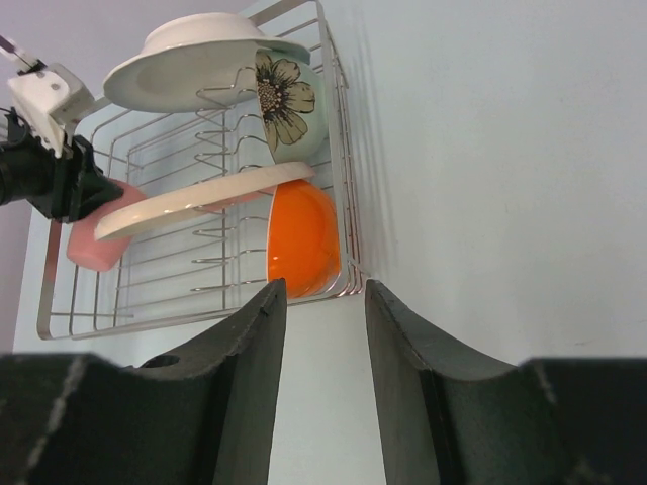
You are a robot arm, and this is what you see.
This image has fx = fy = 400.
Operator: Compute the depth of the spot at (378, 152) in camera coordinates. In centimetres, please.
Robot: Roughly 42.4 cm.
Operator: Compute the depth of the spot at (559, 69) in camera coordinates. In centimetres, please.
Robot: Roughly 35.6 cm.
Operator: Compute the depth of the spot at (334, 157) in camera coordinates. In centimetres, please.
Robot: Roughly 32.7 cm.
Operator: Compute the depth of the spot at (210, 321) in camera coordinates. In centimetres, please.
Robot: Roughly 48.0 cm.
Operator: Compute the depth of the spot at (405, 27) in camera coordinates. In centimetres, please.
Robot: Roughly 44.3 cm.
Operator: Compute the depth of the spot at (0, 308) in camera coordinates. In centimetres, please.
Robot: Roughly 72.3 cm.
